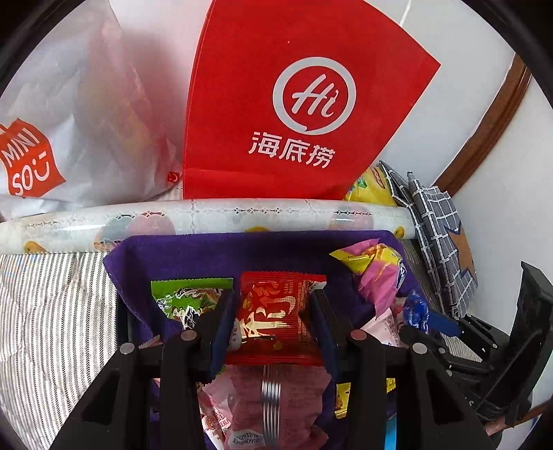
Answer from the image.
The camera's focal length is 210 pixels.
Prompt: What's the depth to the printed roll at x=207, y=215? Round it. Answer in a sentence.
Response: From the lens, the printed roll at x=207, y=215 is about 18 cm away.

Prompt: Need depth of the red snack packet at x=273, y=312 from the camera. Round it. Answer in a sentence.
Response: The distance between the lens and the red snack packet at x=273, y=312 is 10 cm.

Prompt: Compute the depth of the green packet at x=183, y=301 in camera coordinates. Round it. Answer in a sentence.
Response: From the lens, the green packet at x=183, y=301 is about 13 cm away.

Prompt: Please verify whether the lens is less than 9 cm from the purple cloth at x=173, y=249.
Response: nope

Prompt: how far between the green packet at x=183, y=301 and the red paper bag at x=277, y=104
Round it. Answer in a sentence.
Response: The straight-line distance between the green packet at x=183, y=301 and the red paper bag at x=277, y=104 is 18 cm.

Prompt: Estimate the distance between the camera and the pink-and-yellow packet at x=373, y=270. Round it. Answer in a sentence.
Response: The range from the camera to the pink-and-yellow packet at x=373, y=270 is 19 cm.

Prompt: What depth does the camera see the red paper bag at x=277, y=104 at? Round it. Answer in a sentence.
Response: The camera sees the red paper bag at x=277, y=104 at a depth of 16 cm.

